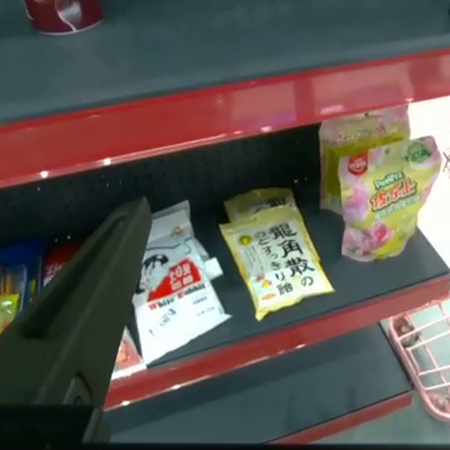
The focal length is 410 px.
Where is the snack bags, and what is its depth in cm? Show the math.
Pixel: (278, 256)
Opposite edges: (241, 272), (311, 244)
Span in the image = sqrt((311 - 241)^2 + (272 - 244)^2) = 75 px
Physical span ≈ 12.8 cm
Depth = focal length * physical span / span in the image = 410 * 12.8 / 75 = 70.0 cm
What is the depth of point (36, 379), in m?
0.070
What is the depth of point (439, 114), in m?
0.699
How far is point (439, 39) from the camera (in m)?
0.344
